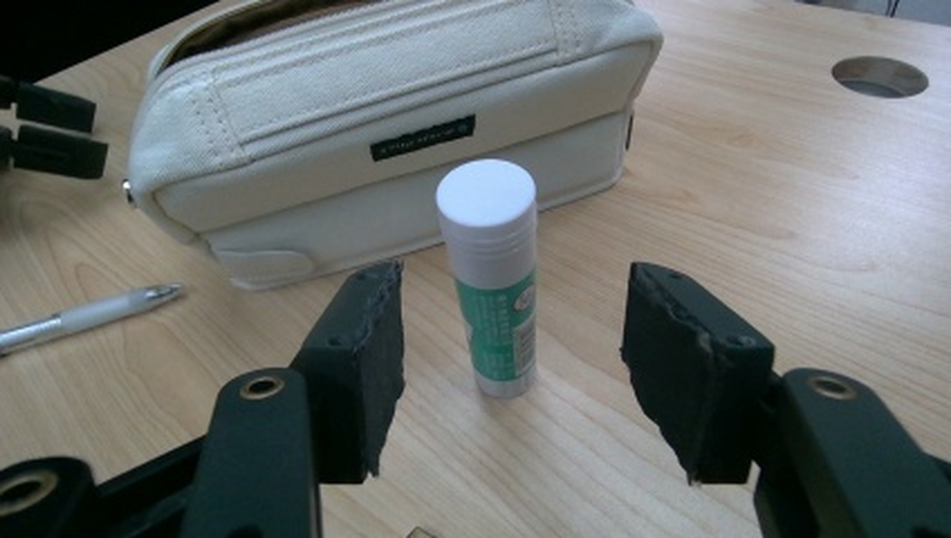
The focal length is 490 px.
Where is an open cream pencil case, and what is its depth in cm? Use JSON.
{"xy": [393, 124], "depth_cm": 16.8}
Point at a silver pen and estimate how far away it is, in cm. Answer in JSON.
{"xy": [84, 317], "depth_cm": 22.7}
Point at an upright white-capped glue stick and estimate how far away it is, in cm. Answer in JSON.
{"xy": [494, 292], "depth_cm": 14.0}
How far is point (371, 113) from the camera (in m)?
0.163
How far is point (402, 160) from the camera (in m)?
0.189
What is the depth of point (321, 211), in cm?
20.6
